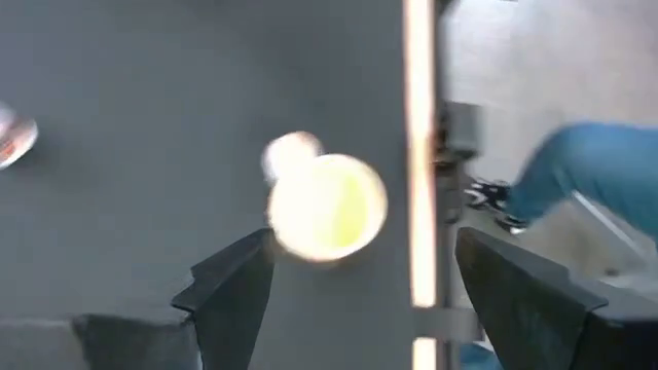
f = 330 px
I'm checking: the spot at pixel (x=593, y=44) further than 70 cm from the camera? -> Yes.
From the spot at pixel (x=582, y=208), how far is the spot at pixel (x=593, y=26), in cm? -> Best guess: 82 cm.
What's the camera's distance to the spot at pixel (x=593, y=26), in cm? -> The spot at pixel (x=593, y=26) sits about 135 cm away.
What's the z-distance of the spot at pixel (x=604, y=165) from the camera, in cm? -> Looks like 58 cm.
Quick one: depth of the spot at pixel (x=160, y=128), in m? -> It's about 0.32 m away.
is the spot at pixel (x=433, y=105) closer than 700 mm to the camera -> Yes.
